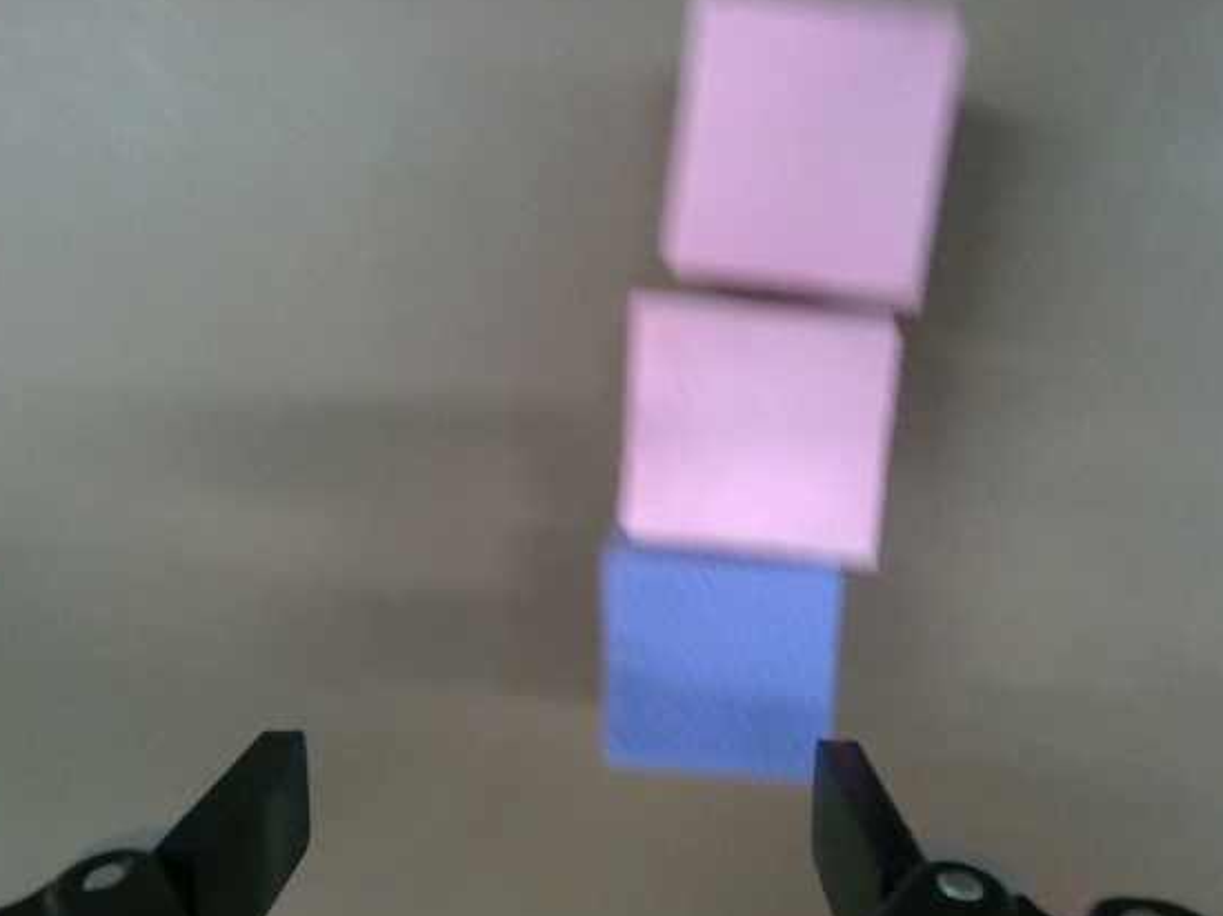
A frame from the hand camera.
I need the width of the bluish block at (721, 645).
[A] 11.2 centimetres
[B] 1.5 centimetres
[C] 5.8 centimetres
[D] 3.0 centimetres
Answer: C
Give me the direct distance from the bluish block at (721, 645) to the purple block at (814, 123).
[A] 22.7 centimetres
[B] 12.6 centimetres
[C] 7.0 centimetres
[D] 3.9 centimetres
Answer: B
